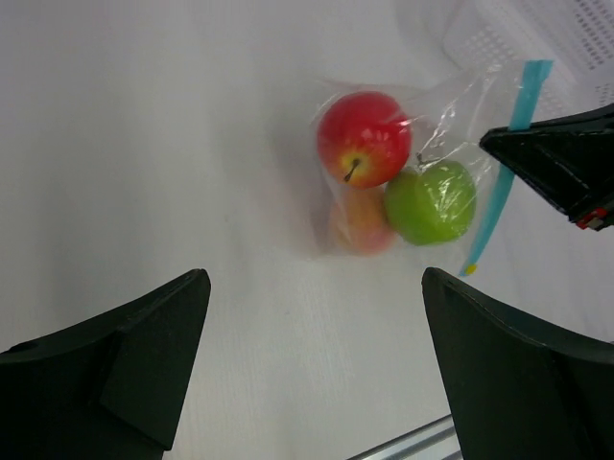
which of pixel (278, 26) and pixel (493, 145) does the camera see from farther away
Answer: pixel (278, 26)
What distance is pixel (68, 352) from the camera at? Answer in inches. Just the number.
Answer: 3
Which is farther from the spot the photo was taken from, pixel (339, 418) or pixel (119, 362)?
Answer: pixel (339, 418)
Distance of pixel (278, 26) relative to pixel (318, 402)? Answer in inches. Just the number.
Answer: 17
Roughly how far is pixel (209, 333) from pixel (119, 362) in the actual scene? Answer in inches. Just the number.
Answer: 11
